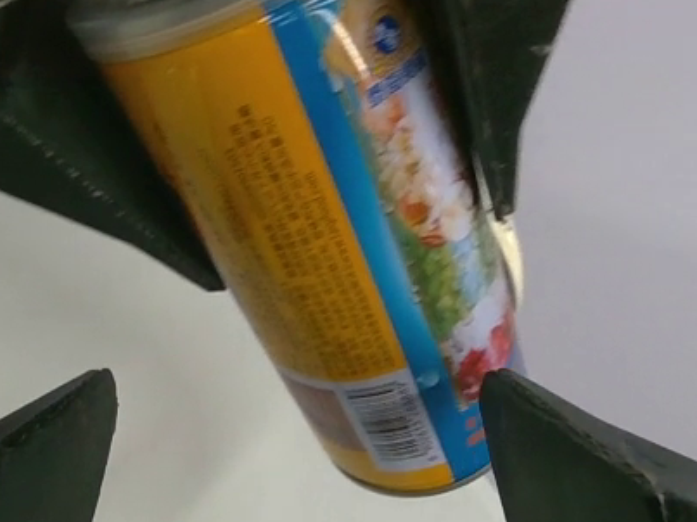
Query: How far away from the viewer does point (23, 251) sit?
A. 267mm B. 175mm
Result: A.
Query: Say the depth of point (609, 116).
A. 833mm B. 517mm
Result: B.
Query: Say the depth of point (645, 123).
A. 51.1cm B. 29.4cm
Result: A.
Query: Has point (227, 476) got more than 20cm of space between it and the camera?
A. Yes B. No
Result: A.
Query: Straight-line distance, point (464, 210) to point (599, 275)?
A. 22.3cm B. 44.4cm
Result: B.
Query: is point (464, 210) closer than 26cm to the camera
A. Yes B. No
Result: A.
